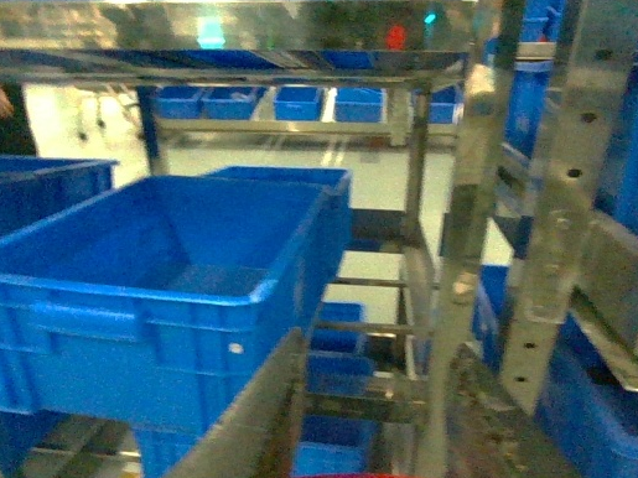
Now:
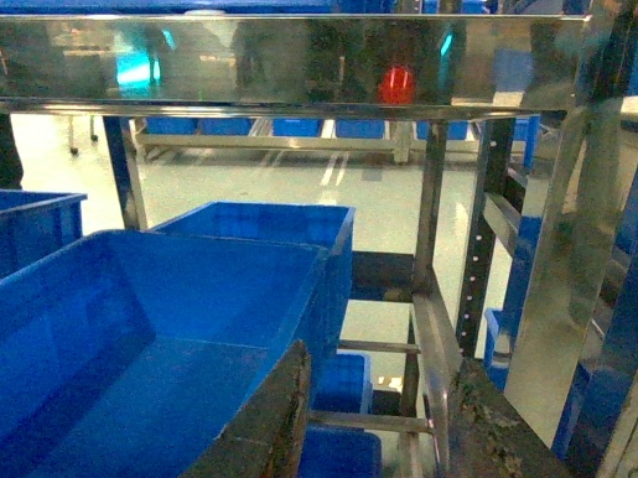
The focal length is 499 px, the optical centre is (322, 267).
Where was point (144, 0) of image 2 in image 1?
out of view
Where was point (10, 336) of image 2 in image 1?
[91, 243]
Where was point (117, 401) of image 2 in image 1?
hidden
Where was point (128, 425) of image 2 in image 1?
hidden
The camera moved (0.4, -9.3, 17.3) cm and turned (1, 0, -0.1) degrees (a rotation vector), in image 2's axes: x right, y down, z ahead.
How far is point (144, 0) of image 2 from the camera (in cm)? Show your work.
In image 1: out of view, so can't triangulate
Depth by eye ~ 27.2 cm
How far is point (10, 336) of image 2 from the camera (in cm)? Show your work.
In image 1: (91, 243)
Lens distortion: small
With the camera's turn undone = (91, 243) rotated by (-1, 0, 0.1) degrees = (91, 251)
Disparity in y = 251 - 336 = -85 px
Pixels from centre = 251 - 267 = -16 px
Depth = (focal length * move down - pixels from centre * move ahead) / disparity = (499 * (-9.3) - (-16) * 17.3) / (-85) = (-4640.7 - (-276.8)) / (-85) = -4363.9 / (-85) = 51.3 cm
